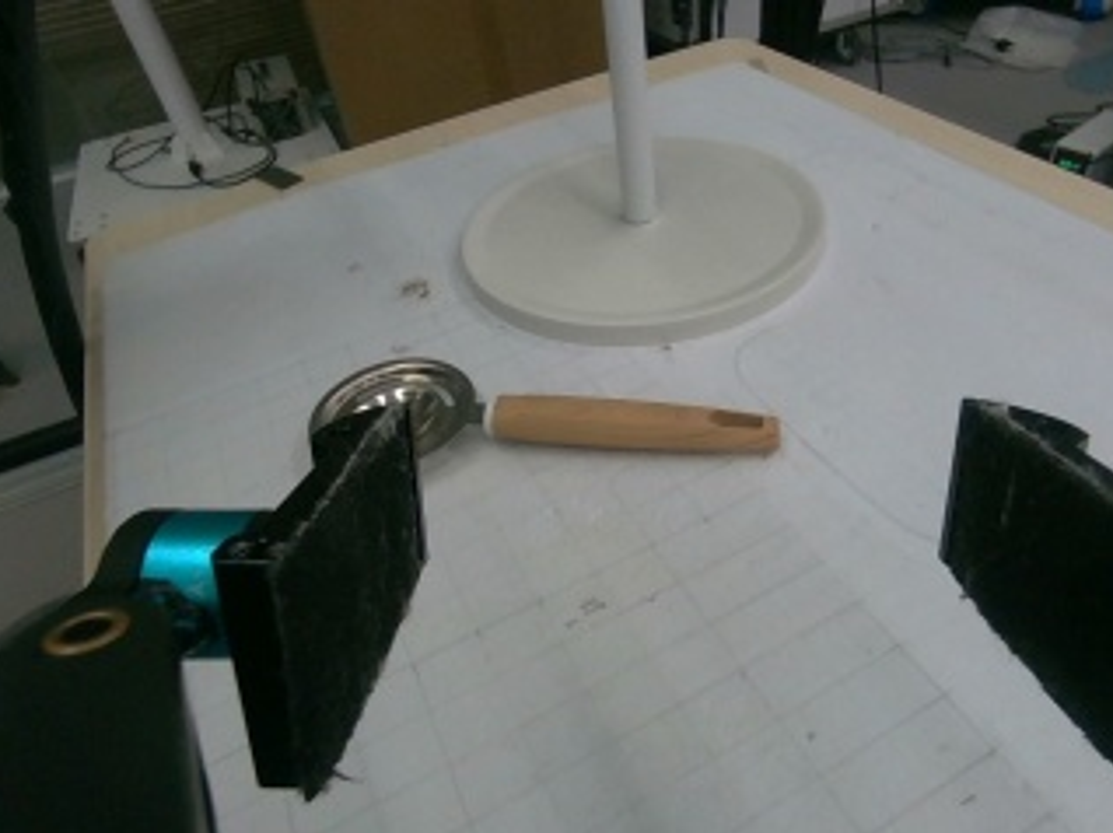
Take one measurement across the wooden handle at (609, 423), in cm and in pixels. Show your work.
Real size ≈ 11.9 cm
Edges: (487, 416), (777, 433)
Size in pixels = √((777 − 487)² + (433 − 416)²) = 290 px
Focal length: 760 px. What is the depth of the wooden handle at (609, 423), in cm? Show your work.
Distance = focal length × real size ÷ size in pixels = 760 × 11.9 ÷ 290 = 31.2 cm
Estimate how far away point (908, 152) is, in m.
0.491
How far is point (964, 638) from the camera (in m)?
0.245
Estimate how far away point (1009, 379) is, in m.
0.329
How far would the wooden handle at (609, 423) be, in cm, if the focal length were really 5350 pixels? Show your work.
Distance = focal length × real size ÷ size in pixels = 5350 × 11.9 ÷ 290 = 219.5 cm
